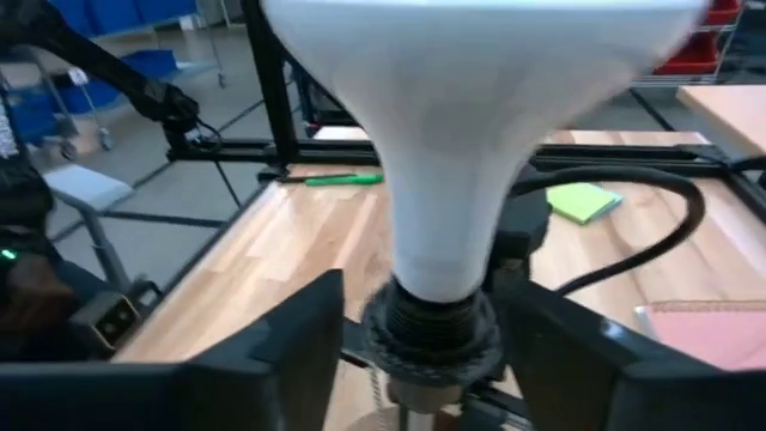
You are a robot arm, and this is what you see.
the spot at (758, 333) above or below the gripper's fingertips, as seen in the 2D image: below
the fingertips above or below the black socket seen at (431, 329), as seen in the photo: above
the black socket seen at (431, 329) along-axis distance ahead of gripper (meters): 0.03
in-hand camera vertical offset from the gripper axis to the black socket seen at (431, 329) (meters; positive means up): -0.04
